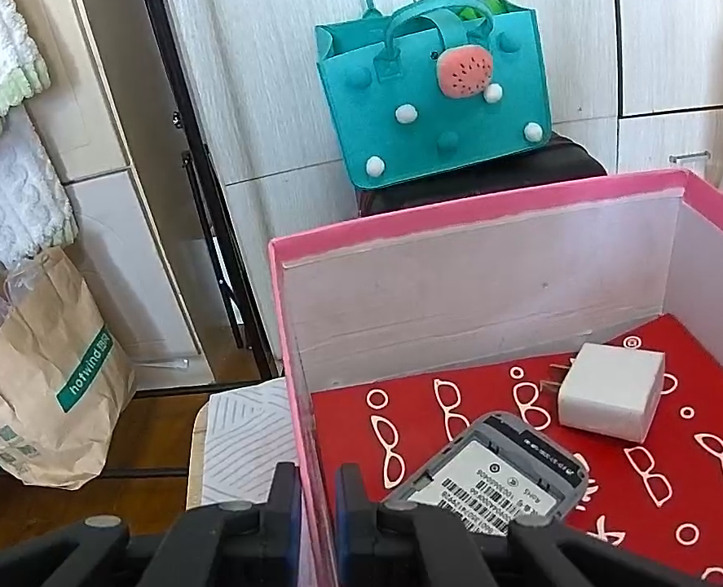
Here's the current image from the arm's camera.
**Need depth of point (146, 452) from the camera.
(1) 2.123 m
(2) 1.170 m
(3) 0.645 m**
2

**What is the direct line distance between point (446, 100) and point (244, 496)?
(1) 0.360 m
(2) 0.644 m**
2

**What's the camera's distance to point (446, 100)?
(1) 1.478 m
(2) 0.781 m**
2

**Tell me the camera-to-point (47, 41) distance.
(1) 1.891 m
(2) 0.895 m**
2

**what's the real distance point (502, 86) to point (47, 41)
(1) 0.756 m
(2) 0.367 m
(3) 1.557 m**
1

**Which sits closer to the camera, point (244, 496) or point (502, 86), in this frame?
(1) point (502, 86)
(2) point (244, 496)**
2

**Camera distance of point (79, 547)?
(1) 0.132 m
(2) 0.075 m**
2

